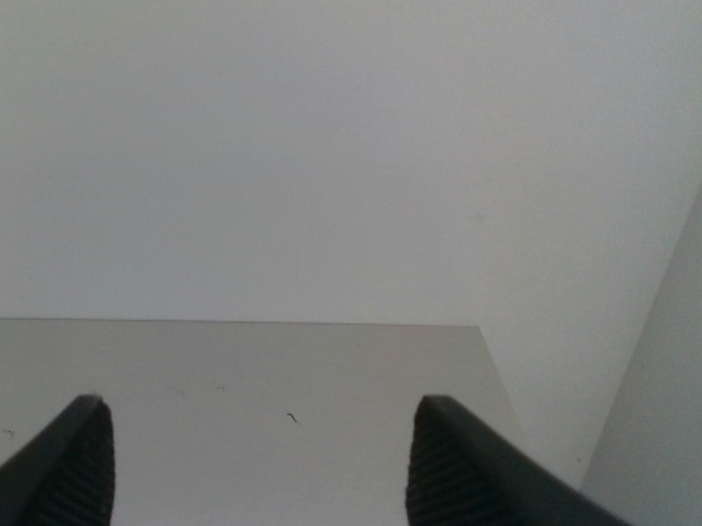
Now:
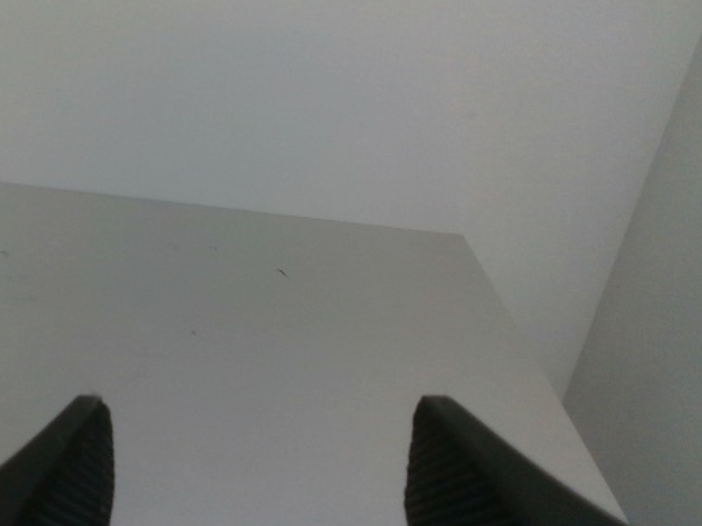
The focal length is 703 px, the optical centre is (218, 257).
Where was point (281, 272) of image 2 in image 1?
[298, 419]
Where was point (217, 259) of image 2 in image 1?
[231, 409]
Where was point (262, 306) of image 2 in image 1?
[281, 479]
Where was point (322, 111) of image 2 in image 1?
[325, 228]
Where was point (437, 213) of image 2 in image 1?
[455, 308]
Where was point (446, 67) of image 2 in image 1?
[453, 177]
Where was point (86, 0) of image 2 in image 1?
[66, 150]
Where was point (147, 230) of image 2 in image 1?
[158, 371]
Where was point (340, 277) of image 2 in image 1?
[359, 417]
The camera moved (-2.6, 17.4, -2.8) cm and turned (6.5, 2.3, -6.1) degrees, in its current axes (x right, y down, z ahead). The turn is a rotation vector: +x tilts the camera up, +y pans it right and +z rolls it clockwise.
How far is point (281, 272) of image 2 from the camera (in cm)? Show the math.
In image 1: (298, 419)
Lens distortion: small
Without the rotation = (298, 419) rotated by (-6.5, -2.3, 6.1) degrees = (249, 511)
Disparity in y = 511 − 272 = 239 px
Pixels from centre = 511 − 257 = 254 px
Depth = (focal length × move down − pixels from centre × move ahead) ÷ disparity = (703 × 17.4 − 254 × (-2.8)) ÷ 239 = (12232.2 − (-711.2)) ÷ 239 = 12943.4 ÷ 239 = 54.2 cm
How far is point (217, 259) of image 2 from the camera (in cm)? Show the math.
In image 1: (231, 409)
Lens distortion: small
Without the rotation = (231, 409) rotated by (-6.5, -2.3, 6.1) degrees = (182, 494)
Disparity in y = 494 − 259 = 235 px
Pixels from centre = 494 − 257 = 237 px
Depth = (focal length × move down − pixels from centre × move ahead) ÷ disparity = (703 × 17.4 − 237 × (-2.8)) ÷ 235 = (12232.2 − (-663.6)) ÷ 235 = 12895.8 ÷ 235 = 54.9 cm
